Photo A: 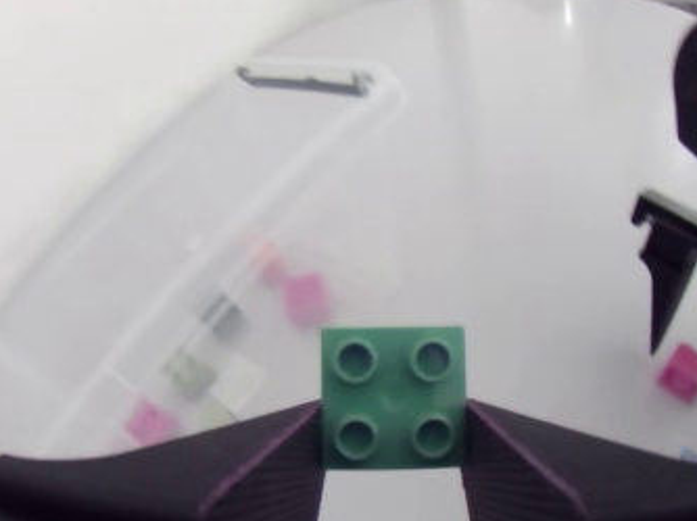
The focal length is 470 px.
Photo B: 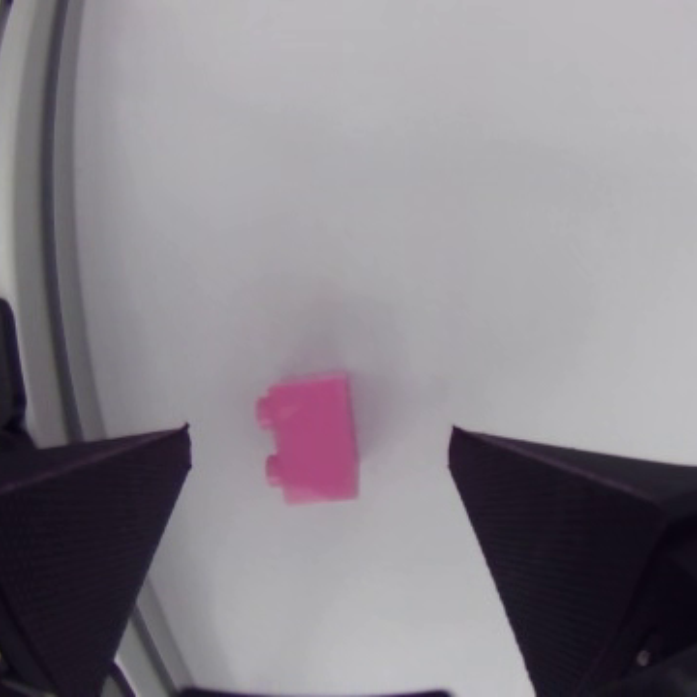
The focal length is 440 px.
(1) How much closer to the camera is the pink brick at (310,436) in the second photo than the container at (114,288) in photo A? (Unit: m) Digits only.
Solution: 0.200
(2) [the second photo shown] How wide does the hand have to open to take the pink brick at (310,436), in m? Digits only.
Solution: 0.020
